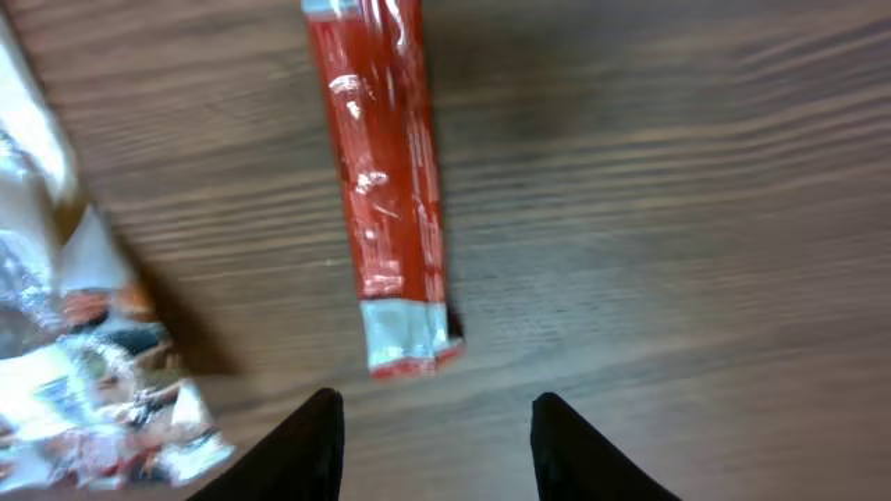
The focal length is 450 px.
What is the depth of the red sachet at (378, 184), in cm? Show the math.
Actual span ≈ 2.8 cm
Edges: (343, 189), (438, 178)
Span in pixels = √((438 - 343)² + (189 - 178)²) = 96 px
Depth = focal length × actual span / span in pixels = 450 × 2.8 / 96 = 13.1 cm
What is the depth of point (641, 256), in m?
0.141
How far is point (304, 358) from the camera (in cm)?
17.1
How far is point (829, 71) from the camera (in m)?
0.114
